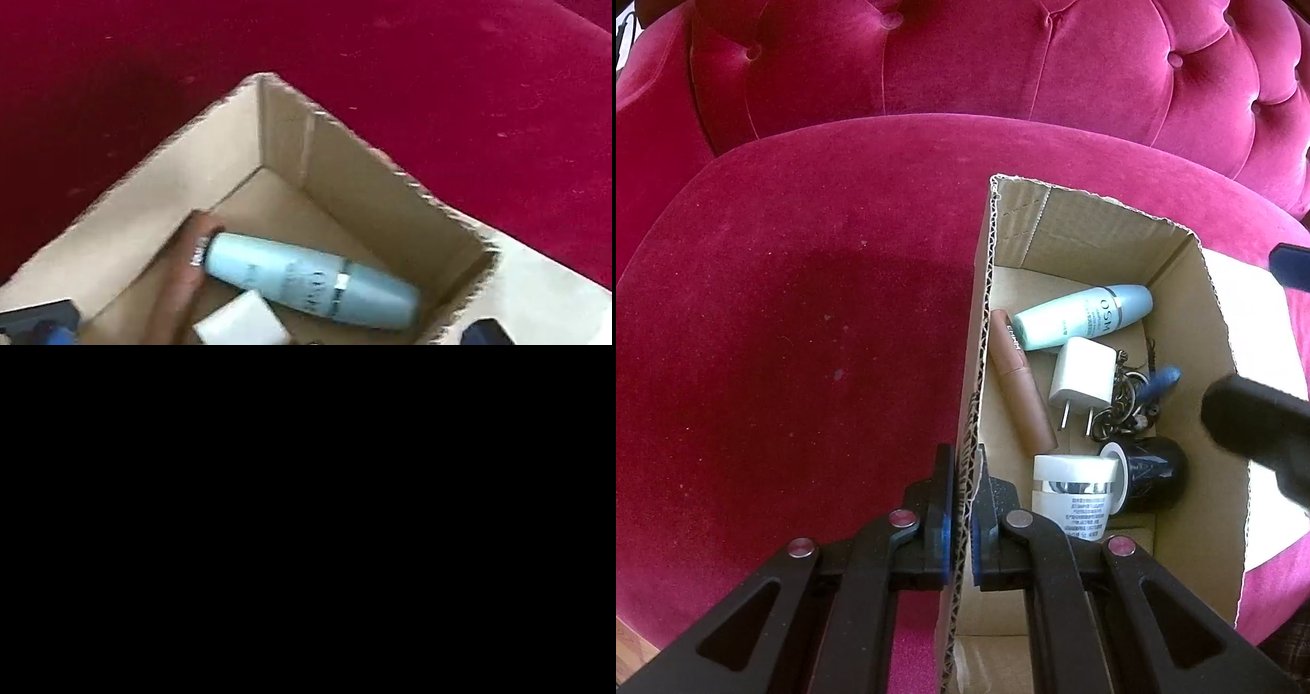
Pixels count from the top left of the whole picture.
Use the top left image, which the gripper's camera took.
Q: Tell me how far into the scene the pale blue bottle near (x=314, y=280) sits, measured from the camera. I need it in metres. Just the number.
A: 0.198
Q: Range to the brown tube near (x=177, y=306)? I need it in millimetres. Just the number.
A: 208
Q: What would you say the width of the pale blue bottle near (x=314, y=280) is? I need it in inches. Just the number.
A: 1.0
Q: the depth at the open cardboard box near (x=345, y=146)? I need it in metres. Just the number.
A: 0.194
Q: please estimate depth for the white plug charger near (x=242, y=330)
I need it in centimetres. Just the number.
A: 19.2
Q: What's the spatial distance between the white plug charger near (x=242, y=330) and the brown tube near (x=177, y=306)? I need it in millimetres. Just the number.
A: 33
